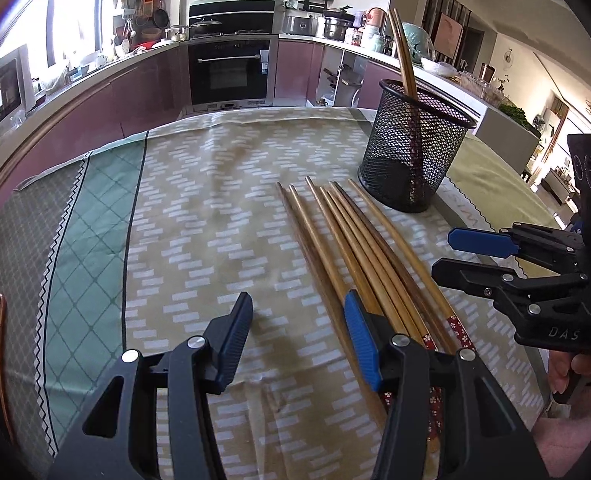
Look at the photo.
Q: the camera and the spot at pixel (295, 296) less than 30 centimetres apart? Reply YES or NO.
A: YES
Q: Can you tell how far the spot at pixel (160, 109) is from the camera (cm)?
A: 123.0 centimetres
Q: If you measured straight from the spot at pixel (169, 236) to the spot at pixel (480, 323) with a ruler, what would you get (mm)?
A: 238 millimetres
